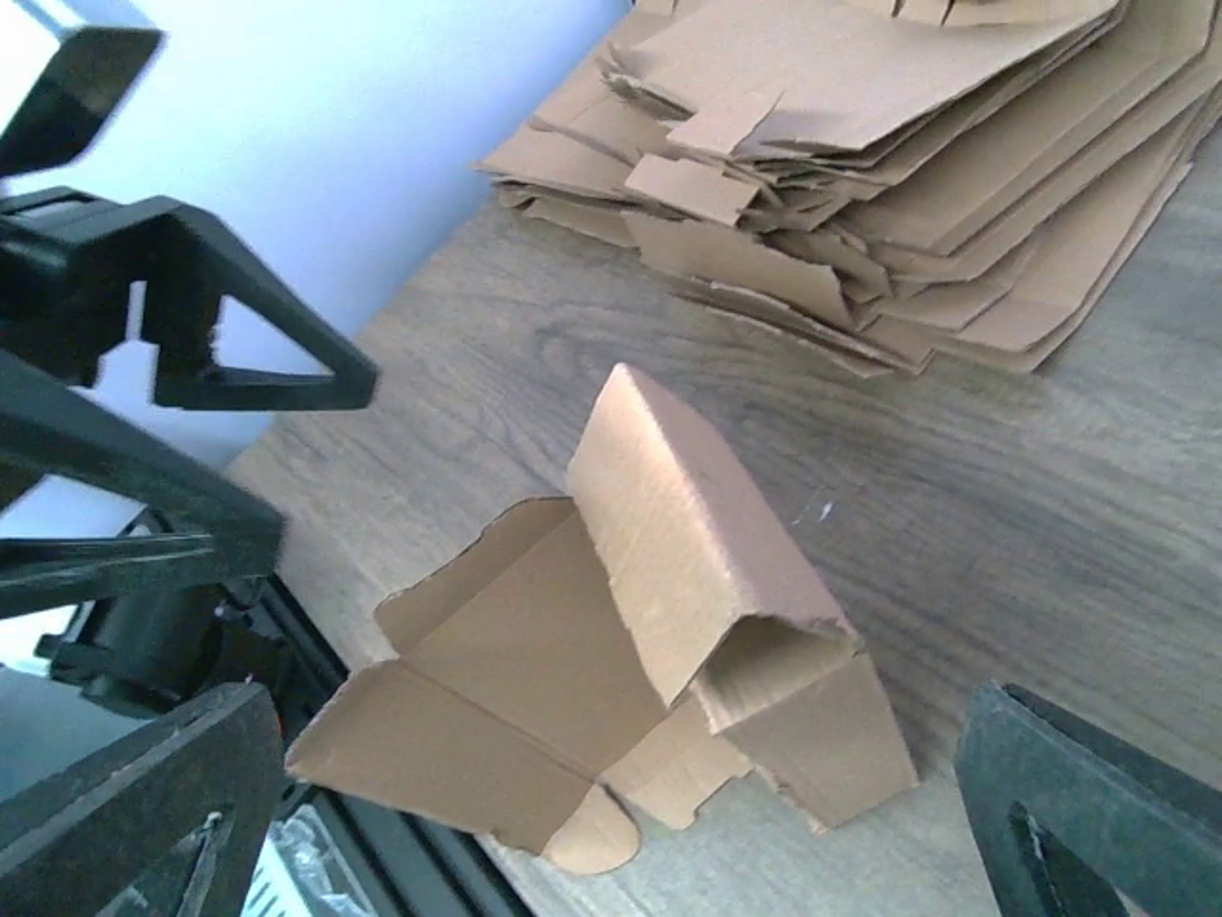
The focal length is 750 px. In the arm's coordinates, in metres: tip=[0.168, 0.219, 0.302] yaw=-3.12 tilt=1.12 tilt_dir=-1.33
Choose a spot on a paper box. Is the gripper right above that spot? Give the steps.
Paper box: at (493, 715)
Going straight down, the gripper lands: below the image
Error right in the image ≈ -0.133 m
Error up in the image ≈ 0.068 m
Image right, in the arm's axes = (cos(yaw), sin(yaw)) = (cos(-3.12), sin(-3.12)) = (-1.000, -0.022)
Image up, in the arm's axes = (-sin(yaw), cos(yaw)) = (0.022, -1.000)
Move = error right × image right + error up × image up = -0.133 × (-1.000, -0.022) + 0.068 × (0.022, -1.000) = (0.134, -0.065) m
Target = tip + move = (0.168, 0.219) + (0.134, -0.065) = (0.302, 0.154) m
Distance to move = √(0.134² + (-0.065)²) = 0.149 m
Lined up (within 0.02 m)? 0.149 ≥ 0.02, so no
